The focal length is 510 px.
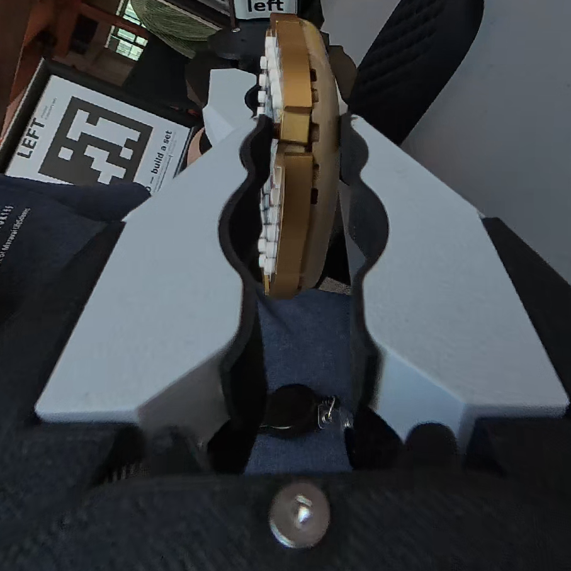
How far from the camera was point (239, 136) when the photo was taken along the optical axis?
11.7 cm

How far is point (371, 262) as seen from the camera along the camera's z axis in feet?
0.351

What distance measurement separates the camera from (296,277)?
0.530 ft

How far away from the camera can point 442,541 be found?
5.5 centimetres

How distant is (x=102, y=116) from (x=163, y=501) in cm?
95.8

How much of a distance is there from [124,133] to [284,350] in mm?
724

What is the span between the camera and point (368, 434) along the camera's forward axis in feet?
0.933

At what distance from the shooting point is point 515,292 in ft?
0.264

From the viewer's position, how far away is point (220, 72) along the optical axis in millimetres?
255

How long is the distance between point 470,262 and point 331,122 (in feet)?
0.227

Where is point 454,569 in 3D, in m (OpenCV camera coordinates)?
(0.016, 0.024, 0.054)

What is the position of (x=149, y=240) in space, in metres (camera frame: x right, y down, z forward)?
(-0.024, -0.009, 0.092)

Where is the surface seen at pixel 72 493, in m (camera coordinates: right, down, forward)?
(-0.023, 0.021, 0.064)

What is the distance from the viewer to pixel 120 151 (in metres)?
0.911

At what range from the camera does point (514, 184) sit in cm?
24.2
